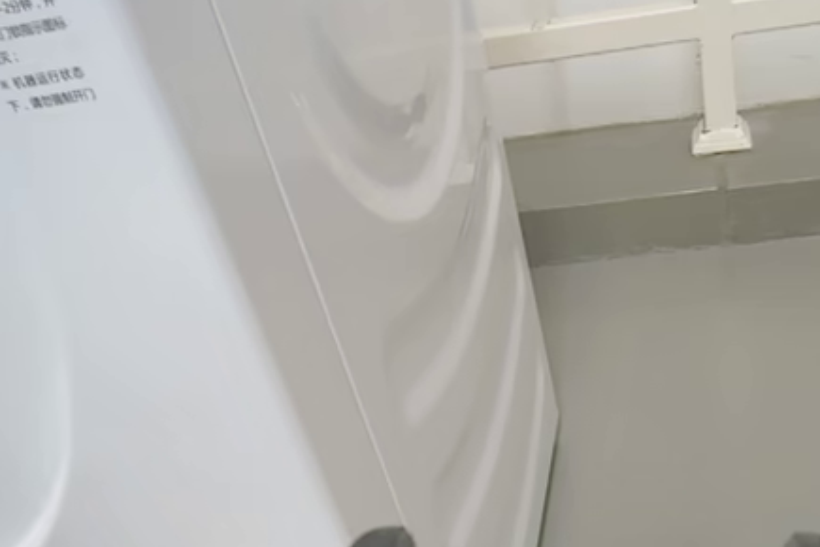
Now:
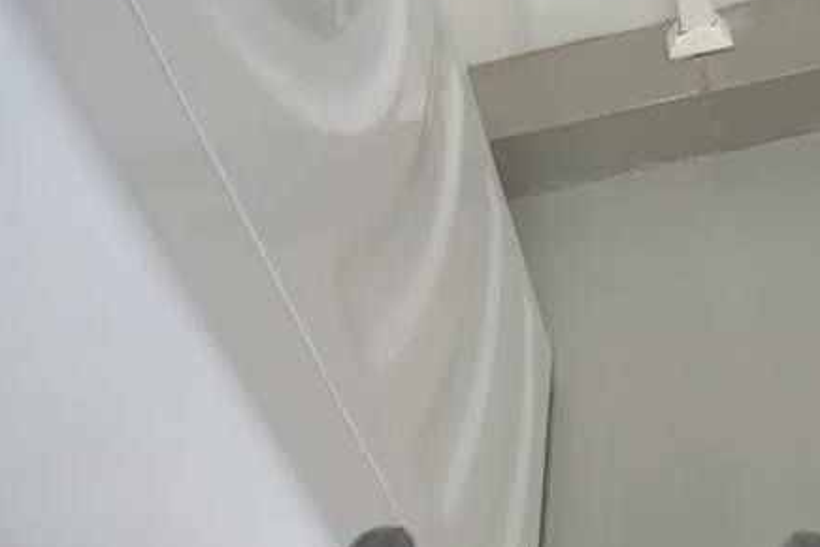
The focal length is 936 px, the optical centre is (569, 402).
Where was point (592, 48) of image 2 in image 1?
[621, 134]
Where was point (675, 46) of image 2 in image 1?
[698, 142]
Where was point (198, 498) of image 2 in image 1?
[253, 524]
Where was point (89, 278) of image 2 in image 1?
[198, 340]
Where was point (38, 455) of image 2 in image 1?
[126, 475]
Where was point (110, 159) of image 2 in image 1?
[230, 251]
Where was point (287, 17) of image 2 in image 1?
[367, 128]
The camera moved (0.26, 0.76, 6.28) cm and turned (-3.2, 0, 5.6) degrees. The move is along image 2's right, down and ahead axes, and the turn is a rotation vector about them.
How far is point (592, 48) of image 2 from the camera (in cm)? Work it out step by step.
Same point in image 1: (621, 134)
Lens distortion: small
Corrected for the turn = (621, 134) rotated by (3.2, 0, -5.6) degrees = (592, 73)
Parallax in y = 73 - 48 = 25 px
Pixels from centre = 73 - 402 = -329 px
Depth = (focal length × move down - pixels from centre × move ahead) / parallax = (936 × 0.76 - (-329) × 6.28) / 25 = (711.36 - (-2066.12)) / 25 = 2777.48 / 25 = 111.1 cm
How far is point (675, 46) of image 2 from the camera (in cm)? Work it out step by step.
Same point in image 1: (698, 142)
Lens distortion: small
Corrected for the turn = (698, 142) rotated by (3.2, 0, -5.6) degrees = (671, 73)
Parallax in y = 73 - 46 = 27 px
Pixels from centre = 73 - 402 = -329 px
Depth = (focal length × move down - pixels from centre × move ahead) / parallax = (936 × 0.76 - (-329) × 6.28) / 27 = (711.36 - (-2066.12)) / 27 = 2777.48 / 27 = 102.9 cm
